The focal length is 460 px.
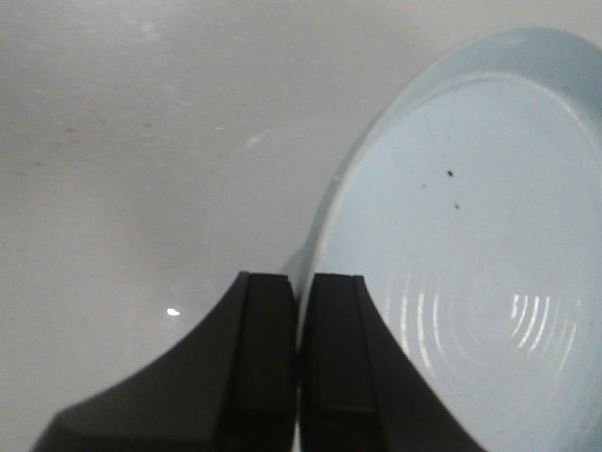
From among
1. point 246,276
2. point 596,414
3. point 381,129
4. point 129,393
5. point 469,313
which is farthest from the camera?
point 596,414

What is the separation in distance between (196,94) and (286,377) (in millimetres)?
161

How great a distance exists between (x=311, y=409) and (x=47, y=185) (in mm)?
165

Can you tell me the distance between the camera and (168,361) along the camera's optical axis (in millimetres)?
77

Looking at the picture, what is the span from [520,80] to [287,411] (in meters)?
0.135

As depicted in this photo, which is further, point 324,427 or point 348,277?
point 348,277

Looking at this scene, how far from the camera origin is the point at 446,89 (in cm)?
14.4

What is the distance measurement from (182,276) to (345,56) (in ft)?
0.439

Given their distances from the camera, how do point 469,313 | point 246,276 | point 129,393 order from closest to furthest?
point 129,393 → point 246,276 → point 469,313

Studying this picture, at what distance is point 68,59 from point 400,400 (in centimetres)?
18.8

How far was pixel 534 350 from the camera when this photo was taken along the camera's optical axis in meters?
0.172

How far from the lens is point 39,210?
191mm

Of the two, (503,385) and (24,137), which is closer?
(503,385)

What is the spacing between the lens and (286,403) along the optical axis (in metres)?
0.072

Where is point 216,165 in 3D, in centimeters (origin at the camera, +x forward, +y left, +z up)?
(21.4, 3.9, 1.8)

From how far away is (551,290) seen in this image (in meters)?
0.174

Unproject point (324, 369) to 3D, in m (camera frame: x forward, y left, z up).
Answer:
(0.079, -0.004, -0.028)

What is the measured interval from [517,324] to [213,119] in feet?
0.497

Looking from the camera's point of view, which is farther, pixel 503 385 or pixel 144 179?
pixel 144 179

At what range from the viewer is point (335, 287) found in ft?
0.355

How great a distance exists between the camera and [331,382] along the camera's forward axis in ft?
0.250

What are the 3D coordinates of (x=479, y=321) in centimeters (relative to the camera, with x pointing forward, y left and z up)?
(16.0, -6.1, -4.0)

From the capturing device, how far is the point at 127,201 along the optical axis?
0.663ft
